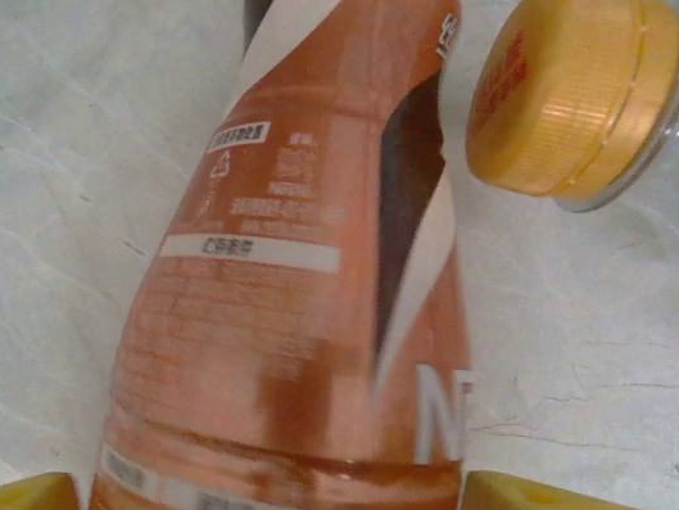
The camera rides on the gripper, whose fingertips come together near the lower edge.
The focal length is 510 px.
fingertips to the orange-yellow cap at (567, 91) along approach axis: 0.5 cm
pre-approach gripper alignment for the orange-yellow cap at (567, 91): right: 4.0 cm, then up: 6.9 cm
